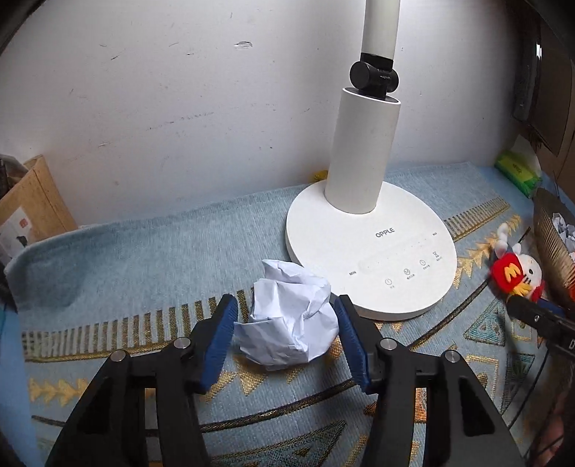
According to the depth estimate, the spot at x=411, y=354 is 0.06 m from the camera.
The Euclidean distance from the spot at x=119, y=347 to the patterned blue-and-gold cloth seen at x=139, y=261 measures 0.08 m.
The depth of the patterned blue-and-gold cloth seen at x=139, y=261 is 0.16 m.
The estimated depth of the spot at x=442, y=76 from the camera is 0.19 m.
